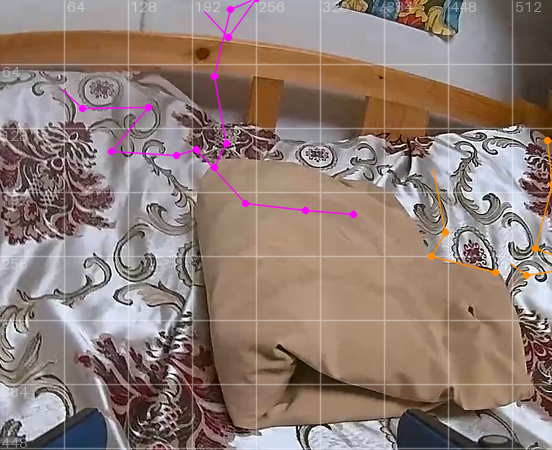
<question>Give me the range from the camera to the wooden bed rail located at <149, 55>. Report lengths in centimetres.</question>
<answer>63.8 cm.</answer>
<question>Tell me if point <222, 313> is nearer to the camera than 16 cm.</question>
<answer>No.</answer>
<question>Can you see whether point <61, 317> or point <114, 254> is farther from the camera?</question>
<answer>Point <114, 254>.</answer>
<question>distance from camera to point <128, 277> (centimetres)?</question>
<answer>38.9 cm.</answer>
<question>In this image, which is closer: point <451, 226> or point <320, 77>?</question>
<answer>Point <451, 226>.</answer>
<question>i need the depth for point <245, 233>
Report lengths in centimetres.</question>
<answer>36.0 cm.</answer>
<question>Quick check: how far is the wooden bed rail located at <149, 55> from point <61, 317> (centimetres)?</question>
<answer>46.1 cm.</answer>
